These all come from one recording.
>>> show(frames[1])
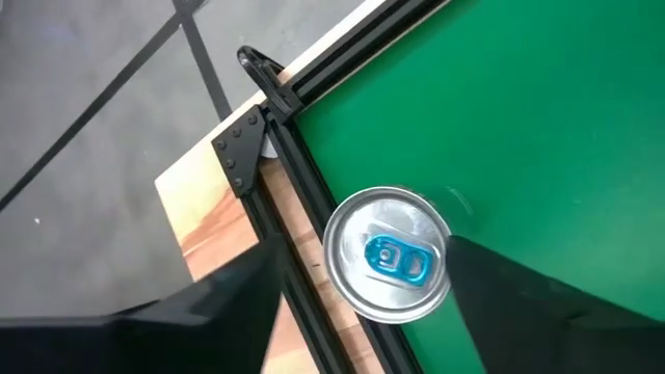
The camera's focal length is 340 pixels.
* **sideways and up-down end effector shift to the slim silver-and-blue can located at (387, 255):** 1 cm right / 1 cm down
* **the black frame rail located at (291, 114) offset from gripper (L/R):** 5 cm left
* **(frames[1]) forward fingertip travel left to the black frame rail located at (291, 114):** 18 cm
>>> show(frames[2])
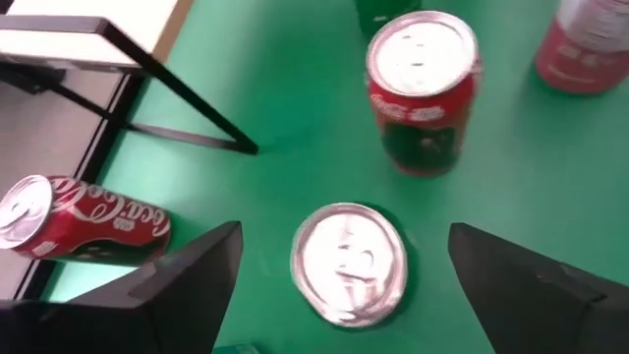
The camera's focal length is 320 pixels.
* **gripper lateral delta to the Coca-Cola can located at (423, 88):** 4 cm right
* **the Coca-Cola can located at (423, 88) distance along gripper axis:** 7 cm
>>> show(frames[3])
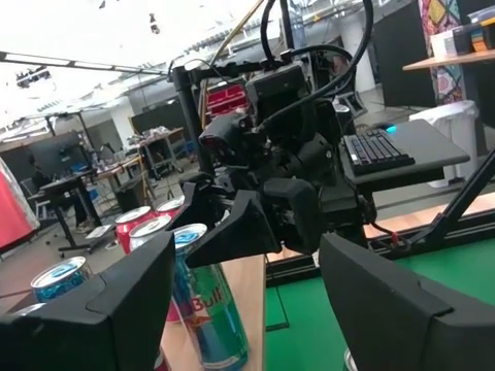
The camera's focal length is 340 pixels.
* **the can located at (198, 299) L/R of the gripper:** left
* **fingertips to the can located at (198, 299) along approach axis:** 15 cm
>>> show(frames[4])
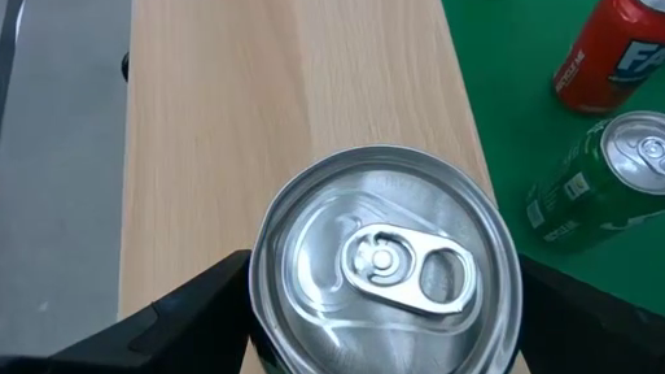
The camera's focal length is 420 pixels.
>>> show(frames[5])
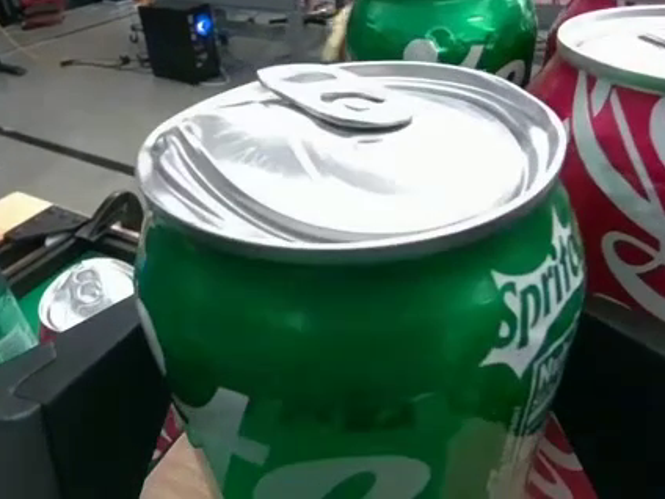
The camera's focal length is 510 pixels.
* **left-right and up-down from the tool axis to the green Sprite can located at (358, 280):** 1 cm left / 3 cm up
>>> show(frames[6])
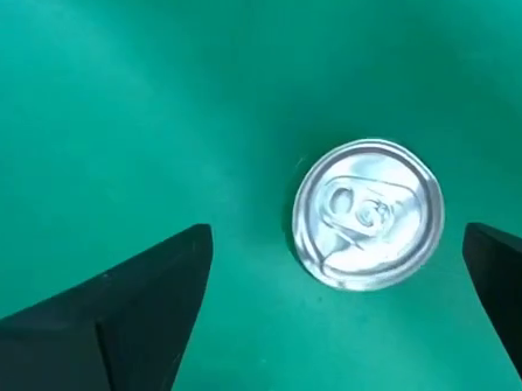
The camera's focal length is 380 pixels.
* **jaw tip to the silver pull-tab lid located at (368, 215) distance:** 3 cm
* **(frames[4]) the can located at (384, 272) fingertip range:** 3 cm
